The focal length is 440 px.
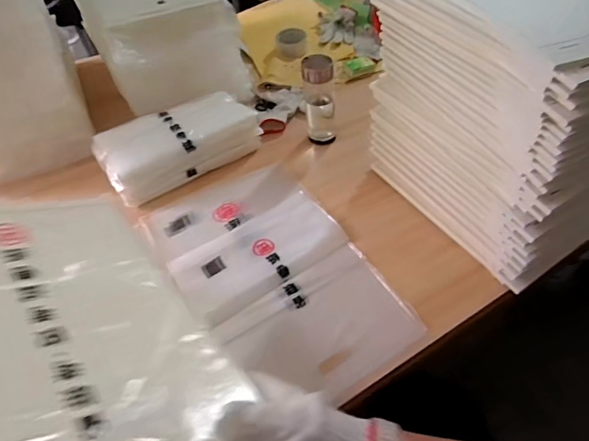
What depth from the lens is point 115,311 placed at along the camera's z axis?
18.48 inches

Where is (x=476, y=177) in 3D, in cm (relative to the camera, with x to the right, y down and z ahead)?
(26.8, -6.3, 61.4)

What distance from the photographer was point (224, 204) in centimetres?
87.8

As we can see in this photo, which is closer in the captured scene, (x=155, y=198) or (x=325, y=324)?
(x=325, y=324)

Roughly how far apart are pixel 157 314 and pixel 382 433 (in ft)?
0.82

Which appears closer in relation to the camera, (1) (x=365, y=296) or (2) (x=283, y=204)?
(1) (x=365, y=296)

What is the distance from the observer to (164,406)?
397 mm

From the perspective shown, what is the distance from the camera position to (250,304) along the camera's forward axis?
712 millimetres

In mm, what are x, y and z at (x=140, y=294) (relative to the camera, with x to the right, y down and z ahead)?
(-159, 76, 498)

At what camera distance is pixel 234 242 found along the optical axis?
0.81 m

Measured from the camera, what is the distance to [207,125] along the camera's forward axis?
909mm

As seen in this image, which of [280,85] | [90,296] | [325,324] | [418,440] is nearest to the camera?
[418,440]

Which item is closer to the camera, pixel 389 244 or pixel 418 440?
pixel 418 440

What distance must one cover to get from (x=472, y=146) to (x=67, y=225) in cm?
52.8

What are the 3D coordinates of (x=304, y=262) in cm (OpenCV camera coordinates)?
(2.0, 6.8, 75.3)

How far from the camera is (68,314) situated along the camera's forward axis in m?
0.45

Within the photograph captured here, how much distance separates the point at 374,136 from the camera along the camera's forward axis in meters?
0.83

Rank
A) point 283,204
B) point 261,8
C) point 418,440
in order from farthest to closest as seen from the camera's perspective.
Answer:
point 261,8
point 283,204
point 418,440

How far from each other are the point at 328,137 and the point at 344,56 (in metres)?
0.36

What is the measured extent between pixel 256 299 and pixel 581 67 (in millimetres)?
543

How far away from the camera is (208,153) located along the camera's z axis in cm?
91.4

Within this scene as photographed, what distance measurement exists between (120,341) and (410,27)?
0.54 metres

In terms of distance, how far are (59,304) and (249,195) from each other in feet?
1.52
